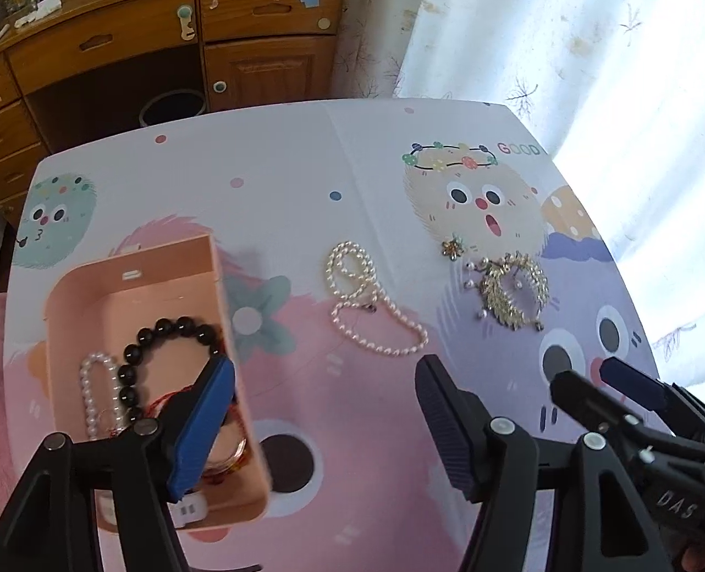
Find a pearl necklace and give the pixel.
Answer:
(367, 300)

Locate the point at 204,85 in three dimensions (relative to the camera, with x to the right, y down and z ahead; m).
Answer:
(-0.368, -0.505, 0.683)

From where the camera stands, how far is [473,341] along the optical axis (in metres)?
0.264

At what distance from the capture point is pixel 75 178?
0.254 m

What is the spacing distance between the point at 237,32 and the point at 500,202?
0.694 m

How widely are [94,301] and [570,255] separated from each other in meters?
0.472

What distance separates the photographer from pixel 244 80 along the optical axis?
2.355 feet

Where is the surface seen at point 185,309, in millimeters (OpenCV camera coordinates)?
(-122, 19, 226)

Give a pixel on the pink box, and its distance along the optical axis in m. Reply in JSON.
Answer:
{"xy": [137, 300], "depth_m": 0.220}

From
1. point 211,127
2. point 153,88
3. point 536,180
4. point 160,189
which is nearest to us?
point 160,189

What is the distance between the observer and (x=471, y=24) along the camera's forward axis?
0.401 meters

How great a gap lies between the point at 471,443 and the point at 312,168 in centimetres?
28.8

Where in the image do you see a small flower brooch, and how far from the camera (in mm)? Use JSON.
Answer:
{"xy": [452, 248], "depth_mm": 294}

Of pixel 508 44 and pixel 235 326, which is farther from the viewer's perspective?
pixel 508 44

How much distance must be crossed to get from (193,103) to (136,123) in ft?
0.703

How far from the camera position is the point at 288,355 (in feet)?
0.762

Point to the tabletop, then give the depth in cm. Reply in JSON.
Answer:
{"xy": [280, 163], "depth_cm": 30.5}

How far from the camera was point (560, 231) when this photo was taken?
0.344 metres

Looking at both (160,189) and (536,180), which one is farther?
(536,180)

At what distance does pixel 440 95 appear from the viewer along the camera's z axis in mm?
533

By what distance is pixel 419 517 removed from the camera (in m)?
0.198
